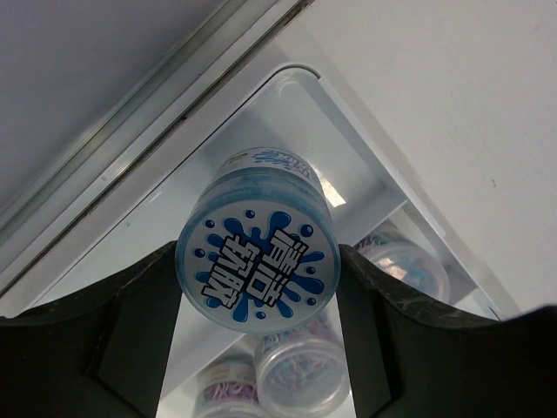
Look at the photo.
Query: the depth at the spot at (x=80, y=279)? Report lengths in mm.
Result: 236 millimetres
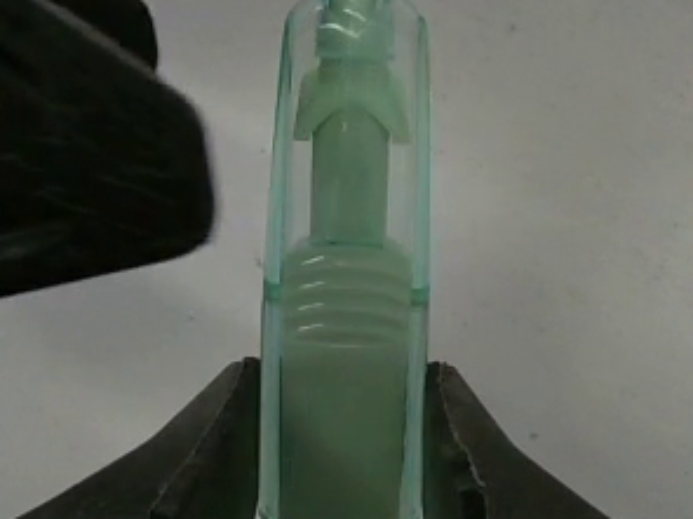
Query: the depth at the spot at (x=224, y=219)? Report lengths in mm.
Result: 287 millimetres
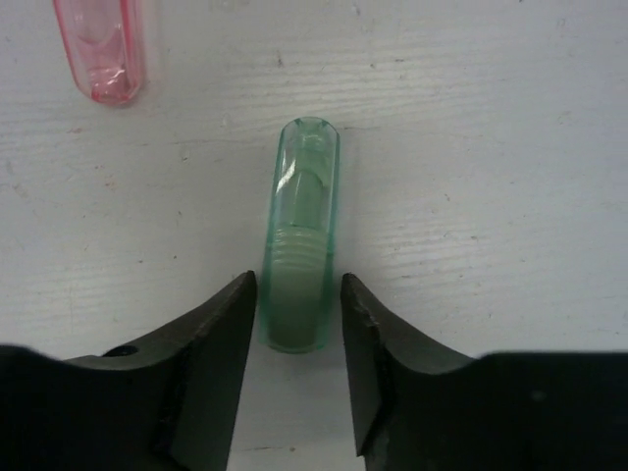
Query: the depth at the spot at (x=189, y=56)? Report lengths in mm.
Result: 131 millimetres
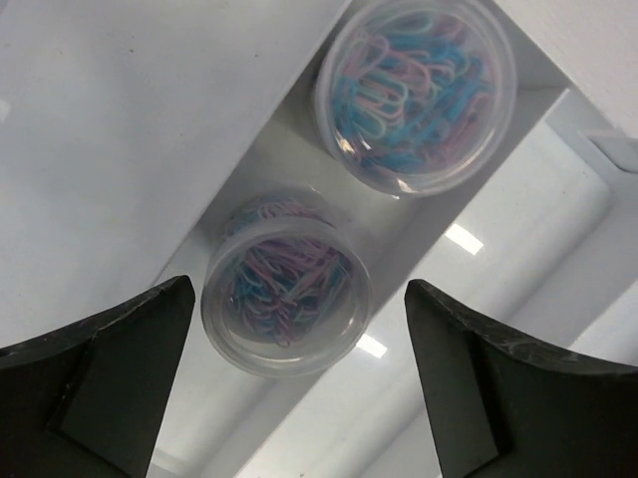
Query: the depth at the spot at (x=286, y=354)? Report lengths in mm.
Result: 148 millimetres
